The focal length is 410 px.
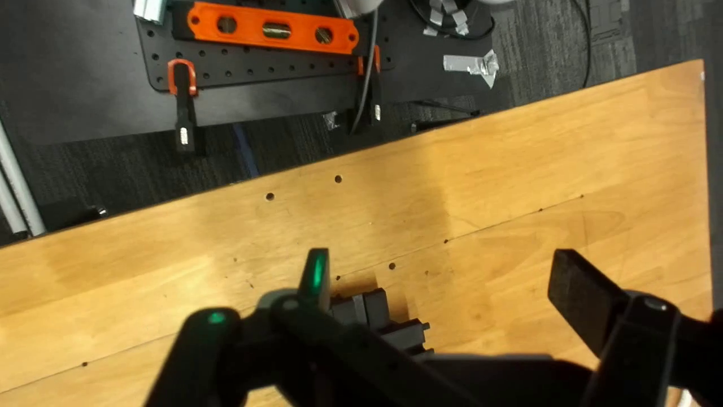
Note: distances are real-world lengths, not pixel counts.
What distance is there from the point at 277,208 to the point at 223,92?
0.16 meters

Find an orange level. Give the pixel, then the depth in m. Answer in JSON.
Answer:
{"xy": [274, 28], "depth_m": 0.486}

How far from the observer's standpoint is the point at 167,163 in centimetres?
121.3

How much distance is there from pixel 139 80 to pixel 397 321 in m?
0.42

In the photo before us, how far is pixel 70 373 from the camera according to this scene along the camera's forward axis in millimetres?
448

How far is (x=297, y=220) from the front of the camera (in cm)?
47.8

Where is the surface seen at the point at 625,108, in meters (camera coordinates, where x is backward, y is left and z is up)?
(-0.563, -0.356, 0.132)

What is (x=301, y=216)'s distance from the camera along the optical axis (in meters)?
0.48

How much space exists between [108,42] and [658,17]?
6.048 ft

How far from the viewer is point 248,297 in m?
0.48

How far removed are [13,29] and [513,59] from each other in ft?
4.55

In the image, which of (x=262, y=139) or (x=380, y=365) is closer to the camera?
(x=380, y=365)

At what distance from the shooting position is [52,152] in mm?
1133

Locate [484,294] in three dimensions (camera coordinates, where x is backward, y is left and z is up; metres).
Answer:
(-0.557, -0.163, -0.119)

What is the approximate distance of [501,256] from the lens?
55.4 centimetres

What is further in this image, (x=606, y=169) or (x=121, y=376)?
(x=606, y=169)

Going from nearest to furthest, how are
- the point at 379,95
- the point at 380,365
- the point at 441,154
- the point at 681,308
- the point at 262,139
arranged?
1. the point at 380,365
2. the point at 441,154
3. the point at 379,95
4. the point at 681,308
5. the point at 262,139

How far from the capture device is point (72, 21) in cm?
44.8
